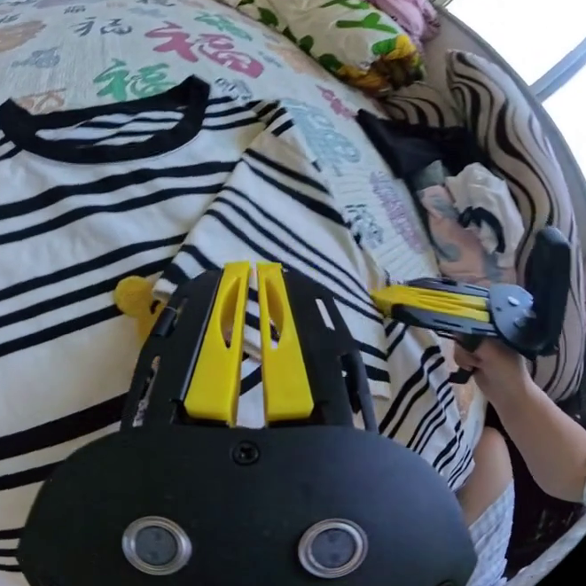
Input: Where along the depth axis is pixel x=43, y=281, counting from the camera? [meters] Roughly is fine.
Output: ~0.09m.
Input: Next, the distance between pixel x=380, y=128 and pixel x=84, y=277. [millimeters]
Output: ~515mm.
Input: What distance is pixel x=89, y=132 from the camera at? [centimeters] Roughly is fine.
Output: ~11cm.
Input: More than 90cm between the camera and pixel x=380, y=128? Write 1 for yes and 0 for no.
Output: 0
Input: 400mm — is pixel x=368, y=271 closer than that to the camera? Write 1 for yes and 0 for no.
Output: 1
